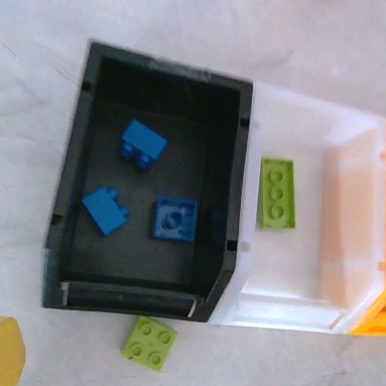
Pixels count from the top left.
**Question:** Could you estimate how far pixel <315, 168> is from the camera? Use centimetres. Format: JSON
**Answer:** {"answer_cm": 38.2}

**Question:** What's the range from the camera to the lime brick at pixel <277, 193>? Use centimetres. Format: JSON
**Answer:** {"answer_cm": 35.7}

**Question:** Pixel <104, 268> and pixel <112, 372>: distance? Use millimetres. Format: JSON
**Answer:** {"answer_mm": 79}

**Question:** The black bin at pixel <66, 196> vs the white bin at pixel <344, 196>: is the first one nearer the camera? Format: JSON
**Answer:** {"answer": true}

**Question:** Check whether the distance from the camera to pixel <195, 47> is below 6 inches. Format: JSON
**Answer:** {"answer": false}

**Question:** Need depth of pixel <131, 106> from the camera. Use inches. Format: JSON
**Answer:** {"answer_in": 13.5}

